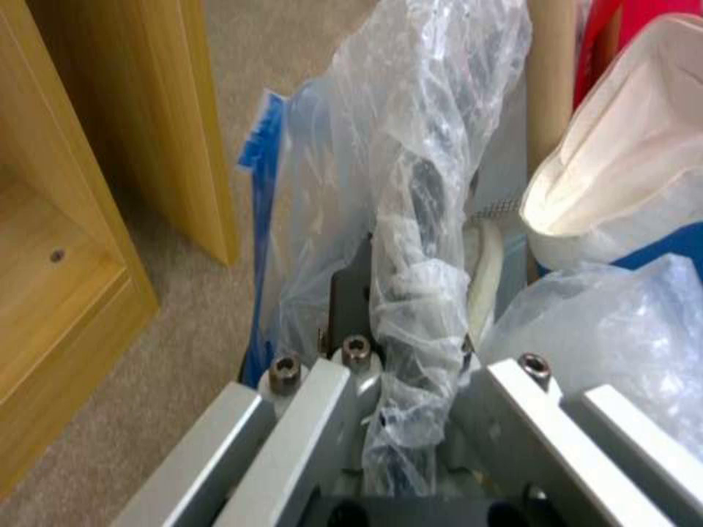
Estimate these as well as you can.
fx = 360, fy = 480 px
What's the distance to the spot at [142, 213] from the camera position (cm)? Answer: 56.4
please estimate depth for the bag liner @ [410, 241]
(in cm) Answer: 9.1
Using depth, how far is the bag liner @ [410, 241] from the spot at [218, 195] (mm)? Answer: 417
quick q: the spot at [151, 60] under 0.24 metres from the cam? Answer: Nope.
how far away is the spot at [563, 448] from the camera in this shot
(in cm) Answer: 6.6
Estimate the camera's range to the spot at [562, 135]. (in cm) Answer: 12.8
